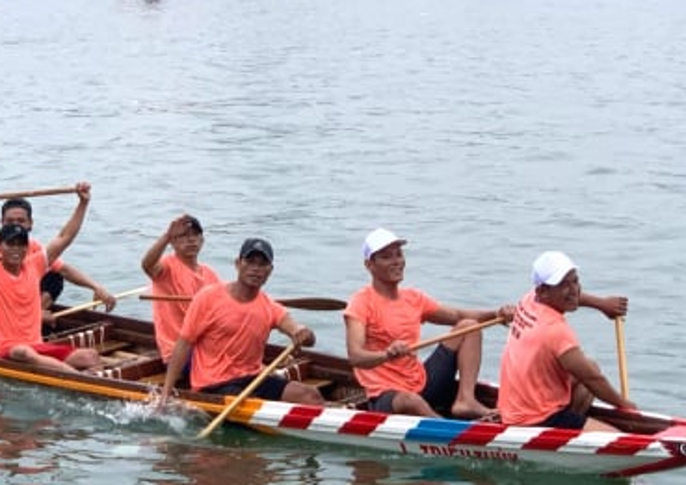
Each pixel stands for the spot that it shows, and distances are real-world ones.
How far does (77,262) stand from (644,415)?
34.9ft

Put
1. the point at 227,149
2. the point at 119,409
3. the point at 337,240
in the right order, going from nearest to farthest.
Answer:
the point at 119,409, the point at 337,240, the point at 227,149

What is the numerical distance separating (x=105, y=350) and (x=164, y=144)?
1769 cm

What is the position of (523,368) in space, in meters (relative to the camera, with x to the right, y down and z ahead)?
(1.16, 0.81, 11.68)

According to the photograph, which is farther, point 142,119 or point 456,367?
point 142,119

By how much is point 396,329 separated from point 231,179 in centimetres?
1590

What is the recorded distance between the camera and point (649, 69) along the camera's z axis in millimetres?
47951

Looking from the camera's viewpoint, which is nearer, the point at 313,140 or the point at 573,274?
the point at 573,274

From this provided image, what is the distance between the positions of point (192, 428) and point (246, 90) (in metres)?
30.2

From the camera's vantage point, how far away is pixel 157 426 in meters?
13.2

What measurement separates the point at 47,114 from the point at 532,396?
27289 millimetres

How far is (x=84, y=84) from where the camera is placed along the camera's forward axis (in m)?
44.5

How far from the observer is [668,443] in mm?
11318

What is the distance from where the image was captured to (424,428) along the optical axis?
12.1 metres

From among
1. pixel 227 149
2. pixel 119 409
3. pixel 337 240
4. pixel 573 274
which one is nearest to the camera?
pixel 573 274

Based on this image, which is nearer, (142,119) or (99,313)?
(99,313)

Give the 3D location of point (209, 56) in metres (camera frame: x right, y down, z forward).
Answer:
(-3.97, -5.51, 53.20)

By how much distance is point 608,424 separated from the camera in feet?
39.2

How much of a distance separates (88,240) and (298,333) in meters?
10.3

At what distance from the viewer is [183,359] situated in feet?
42.5

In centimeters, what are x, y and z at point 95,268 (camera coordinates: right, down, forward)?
(-287, 30, 2086)

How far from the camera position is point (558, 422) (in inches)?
463

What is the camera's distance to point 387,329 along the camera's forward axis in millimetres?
12385
